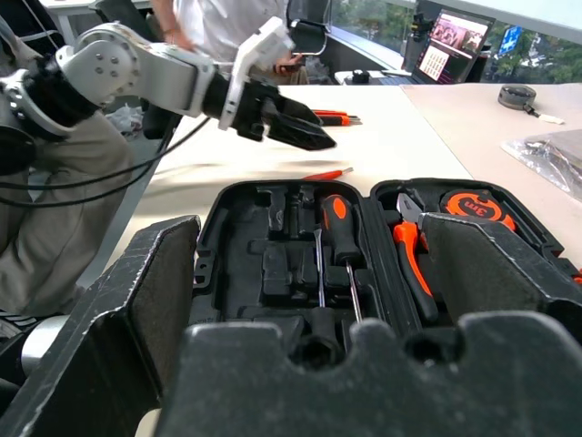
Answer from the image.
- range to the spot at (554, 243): 0.290 metres
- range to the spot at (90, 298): 0.060 metres
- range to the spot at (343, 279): 0.265 metres
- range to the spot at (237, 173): 0.427 metres
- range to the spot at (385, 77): 1.103 metres
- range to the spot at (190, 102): 0.345 metres
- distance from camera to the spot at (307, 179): 0.363 metres
